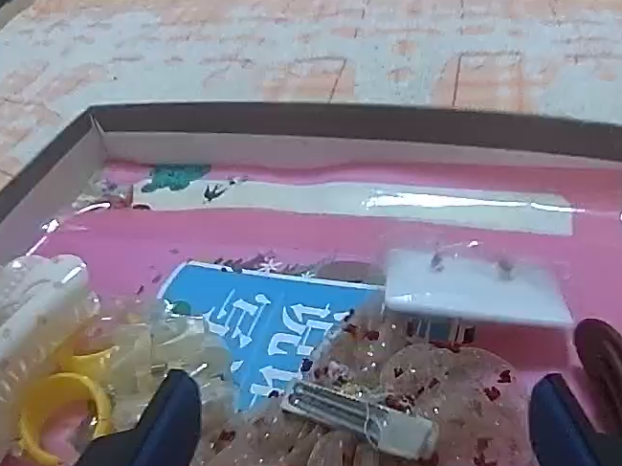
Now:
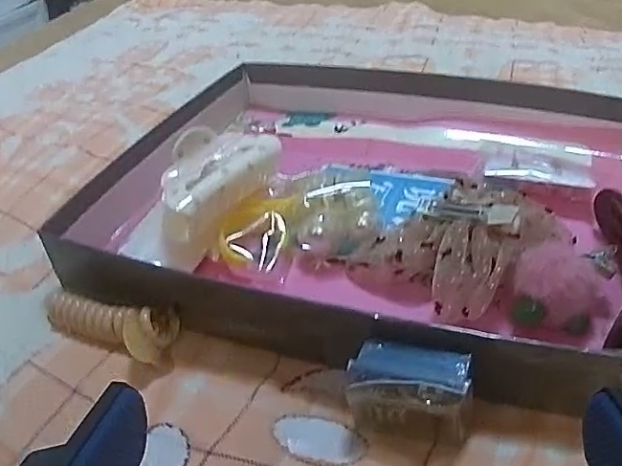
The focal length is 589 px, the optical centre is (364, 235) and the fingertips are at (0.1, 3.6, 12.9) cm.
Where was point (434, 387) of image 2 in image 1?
out of view
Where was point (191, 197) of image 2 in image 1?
out of view
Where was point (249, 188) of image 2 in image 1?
[54, 342]
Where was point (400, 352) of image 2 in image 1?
out of view
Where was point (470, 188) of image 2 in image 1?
[364, 345]
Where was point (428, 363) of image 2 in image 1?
out of view
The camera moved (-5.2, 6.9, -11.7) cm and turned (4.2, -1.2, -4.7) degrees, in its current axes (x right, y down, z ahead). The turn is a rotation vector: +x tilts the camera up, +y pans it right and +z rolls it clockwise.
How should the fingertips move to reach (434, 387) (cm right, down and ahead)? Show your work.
In image 1: out of view, so can't triangulate
Depth by eye ~ 19.5 cm
Right of the camera ~ 2.4 cm
Down from the camera ~ 5.2 cm
From the fingertips = (right, down, depth) - fingertips = (2.4, 5.2, 19.5) - (0.1, 3.6, 12.9) = (2.3, 1.6, 6.6) cm
Is that point where the fingertips would close? no
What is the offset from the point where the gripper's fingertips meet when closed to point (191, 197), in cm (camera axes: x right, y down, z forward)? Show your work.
In image 1: out of view, so can't triangulate
Depth by eye ~ 27.4 cm
Right of the camera ~ -8.3 cm
Down from the camera ~ -1.8 cm
From the fingertips = (right, down, depth) - fingertips = (-8.3, -1.8, 27.4) - (0.1, 3.6, 12.9) = (-8.4, -5.4, 14.5) cm
Is that point where the fingertips would close? no
